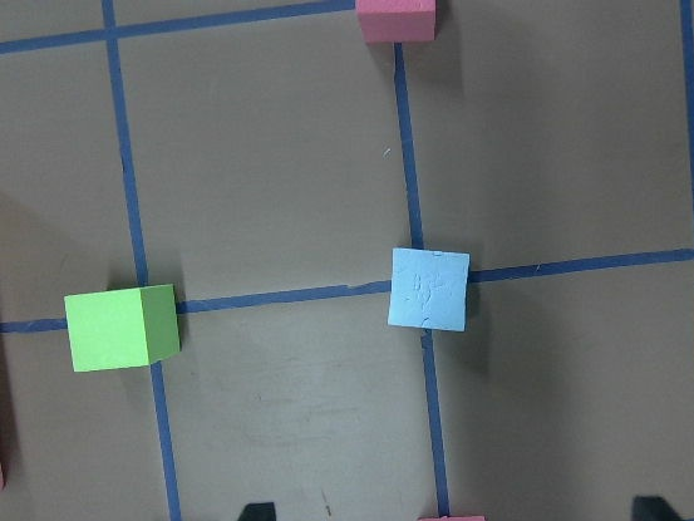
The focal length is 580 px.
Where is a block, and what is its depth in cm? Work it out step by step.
Location: (121, 329)
Edges: (118, 290), (127, 366)
Apparent size = √((127 - 118)² + (366 - 290)²) = 77 px
Physical size ≈ 5.9 cm
Distance from the camera = focal length · physical size / apparent size = 580 · 5.9 / 77 = 44.4 cm
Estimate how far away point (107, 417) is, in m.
0.511
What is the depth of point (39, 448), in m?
0.515
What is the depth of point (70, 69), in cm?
49.0
